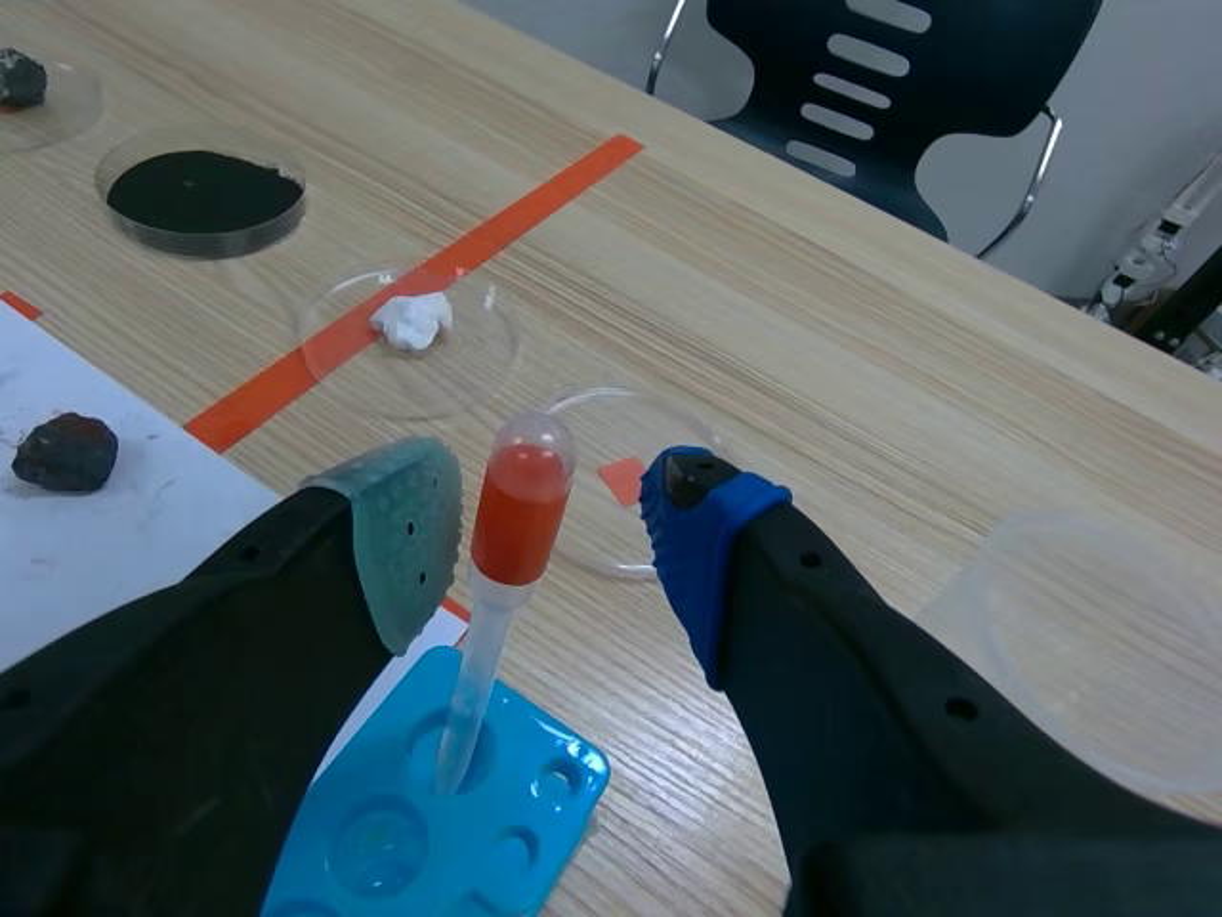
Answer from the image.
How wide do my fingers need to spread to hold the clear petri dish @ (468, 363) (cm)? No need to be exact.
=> 9
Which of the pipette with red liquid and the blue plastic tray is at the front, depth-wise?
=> pipette with red liquid
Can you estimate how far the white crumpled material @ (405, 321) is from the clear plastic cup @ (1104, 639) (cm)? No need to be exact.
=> 32
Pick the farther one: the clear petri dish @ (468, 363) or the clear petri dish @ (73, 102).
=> clear petri dish @ (73, 102)
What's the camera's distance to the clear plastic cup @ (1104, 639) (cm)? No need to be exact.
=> 31
